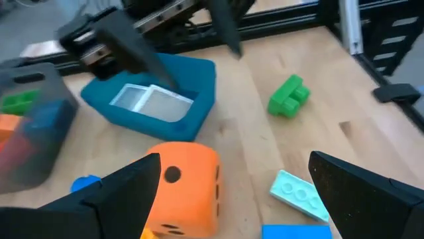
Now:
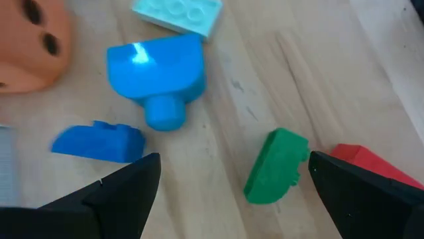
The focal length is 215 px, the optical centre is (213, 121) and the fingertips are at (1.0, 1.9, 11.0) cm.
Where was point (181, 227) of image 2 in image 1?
out of view
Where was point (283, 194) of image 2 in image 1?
out of view
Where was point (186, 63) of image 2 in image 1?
out of view
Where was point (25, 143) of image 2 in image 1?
out of view
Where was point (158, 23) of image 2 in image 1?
[289, 203]
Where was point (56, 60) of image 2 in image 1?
[217, 220]
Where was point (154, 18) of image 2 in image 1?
[285, 199]
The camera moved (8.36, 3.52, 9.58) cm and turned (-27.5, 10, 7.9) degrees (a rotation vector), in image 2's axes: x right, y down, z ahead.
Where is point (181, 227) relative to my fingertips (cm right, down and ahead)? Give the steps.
In image 1: out of view, so can't triangulate
Depth: about 14.9 cm
Right of the camera = (x - centre x) * depth / focal length = (181 - 213) * 14.9 / 215 = -2.2 cm
Down from the camera = (y - centre y) * depth / focal length = (227 - 121) * 14.9 / 215 = 7.3 cm
Offset = (right, down, depth) - fingertips = (-2.2, 7.3, 14.9) - (1.0, 1.9, 11.0) = (-3.2, 5.4, 3.9) cm
Is that point where the fingertips would close? no
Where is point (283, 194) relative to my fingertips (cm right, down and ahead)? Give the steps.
In image 1: out of view, so can't triangulate
Depth: about 12.0 cm
Right of the camera = (x - centre x) * depth / focal length = (283 - 213) * 12.0 / 215 = 3.9 cm
Down from the camera = (y - centre y) * depth / focal length = (194 - 121) * 12.0 / 215 = 4.1 cm
Offset = (right, down, depth) - fingertips = (3.9, 4.1, 12.0) - (1.0, 1.9, 11.0) = (2.9, 2.2, 1.0) cm
Is that point where the fingertips would close? no
